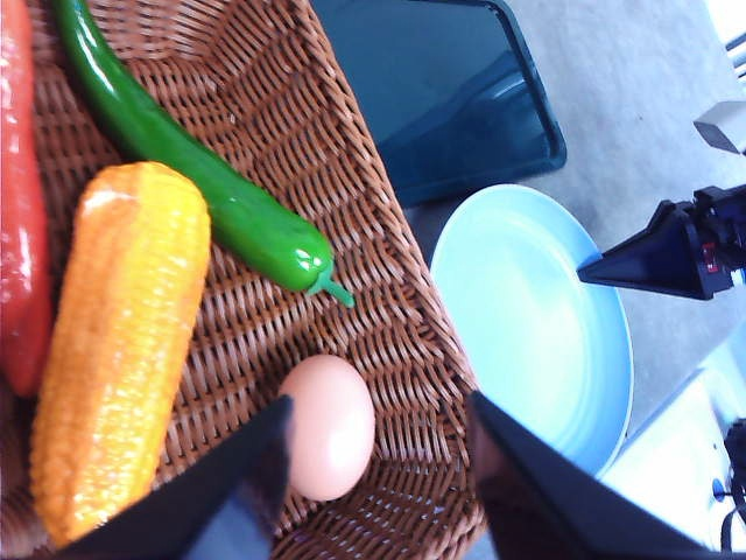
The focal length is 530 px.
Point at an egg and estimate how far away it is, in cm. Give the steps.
Pixel: (332, 425)
Edge pixels: (320, 354), (337, 497)
Apparent size = √((337 − 320)² + (497 − 354)²) = 144 px
Real size ≈ 5.9 cm
Distance from the camera = focal length × real size ÷ apparent size = 530 × 5.9 ÷ 144 = 21.7 cm
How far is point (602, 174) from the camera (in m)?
0.502
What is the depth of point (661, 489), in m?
0.417
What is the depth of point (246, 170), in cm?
27.2
